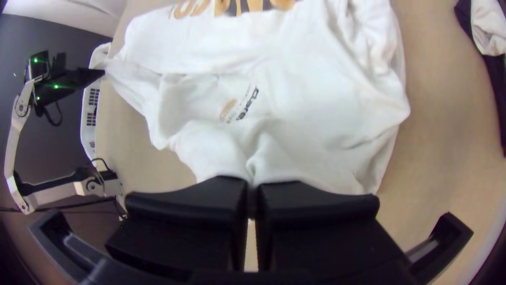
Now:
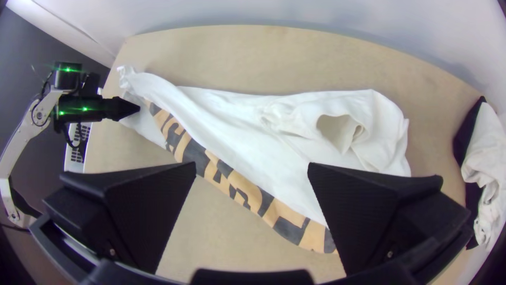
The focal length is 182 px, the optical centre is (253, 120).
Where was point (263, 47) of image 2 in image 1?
out of view
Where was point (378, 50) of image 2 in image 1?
out of view
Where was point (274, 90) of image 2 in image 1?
out of view
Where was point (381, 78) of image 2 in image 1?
out of view
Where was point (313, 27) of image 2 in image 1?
out of view
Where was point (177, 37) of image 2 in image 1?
out of view
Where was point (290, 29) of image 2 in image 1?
out of view
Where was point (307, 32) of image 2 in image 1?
out of view
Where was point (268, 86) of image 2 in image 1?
out of view
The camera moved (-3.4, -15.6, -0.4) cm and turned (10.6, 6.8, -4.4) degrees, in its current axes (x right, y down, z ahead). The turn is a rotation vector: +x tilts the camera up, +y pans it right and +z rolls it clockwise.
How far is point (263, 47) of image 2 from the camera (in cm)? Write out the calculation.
Match in image 1: out of view, so can't triangulate
Depth by eye: about 30.5 cm
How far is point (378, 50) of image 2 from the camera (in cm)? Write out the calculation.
Match in image 1: out of view, so can't triangulate
Depth by eye: about 23.9 cm
